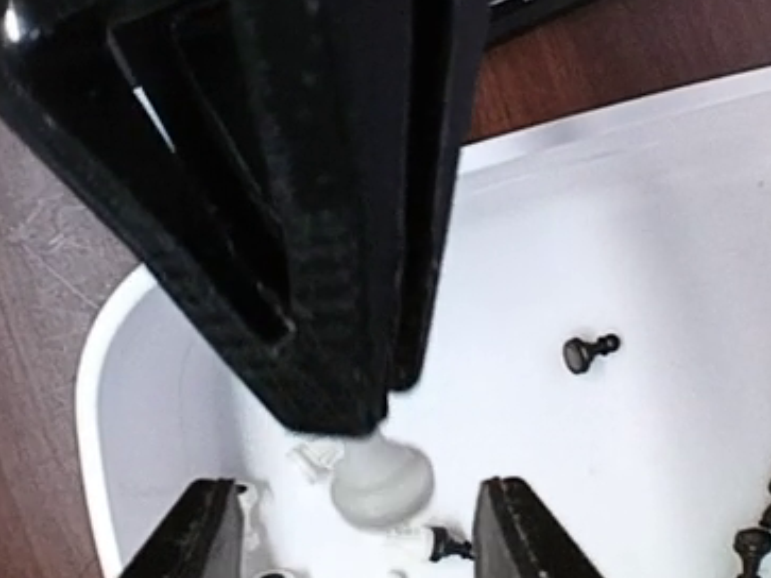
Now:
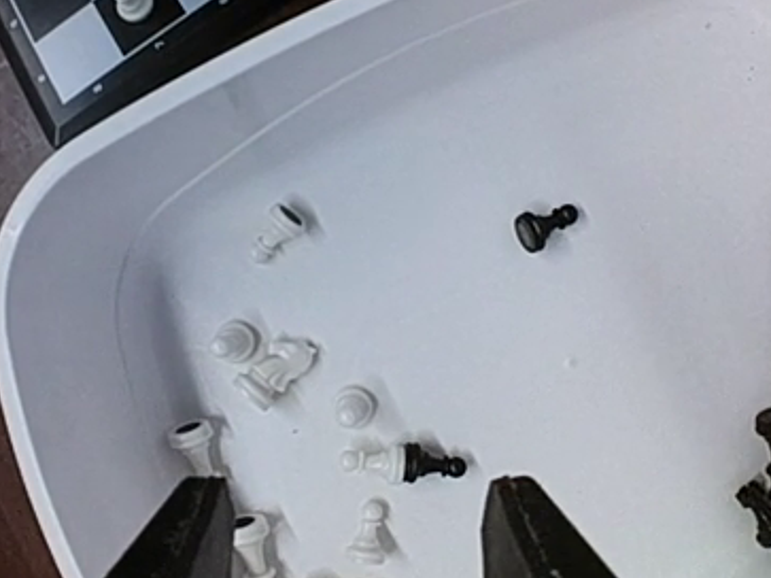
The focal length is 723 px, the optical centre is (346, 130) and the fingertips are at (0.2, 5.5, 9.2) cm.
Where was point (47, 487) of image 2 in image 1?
[115, 535]
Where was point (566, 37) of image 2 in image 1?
[637, 179]
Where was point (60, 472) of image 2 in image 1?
[126, 521]
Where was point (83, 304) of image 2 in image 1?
[158, 374]
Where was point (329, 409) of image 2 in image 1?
[369, 488]
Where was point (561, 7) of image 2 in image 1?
[642, 157]
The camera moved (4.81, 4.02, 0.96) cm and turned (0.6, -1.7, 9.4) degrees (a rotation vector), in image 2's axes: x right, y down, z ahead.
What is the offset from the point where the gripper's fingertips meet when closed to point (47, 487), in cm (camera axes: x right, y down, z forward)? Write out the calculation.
Same point in image 1: (115, 535)
Lens distortion: too large to triangulate
Depth by eye ~ 19.2 cm
Right of the camera ~ -9.3 cm
Down from the camera ~ 11.1 cm
Offset = (right, down, depth) - fingertips = (-9.3, 11.1, 19.2) - (0.2, 5.5, 9.2) = (-9.5, 5.6, 10.0) cm
Would closing now pinch that exact spot? no
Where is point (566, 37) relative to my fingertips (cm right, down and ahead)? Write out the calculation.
Same point in image 1: (637, 179)
Lens distortion: too large to triangulate
Depth by eye ~ 27.8 cm
Right of the camera ~ 8.8 cm
Down from the camera ~ -3.7 cm
Offset = (right, down, depth) - fingertips = (8.8, -3.7, 27.8) - (0.2, 5.5, 9.2) = (8.6, -9.2, 18.6) cm
Would closing now pinch that exact spot? no
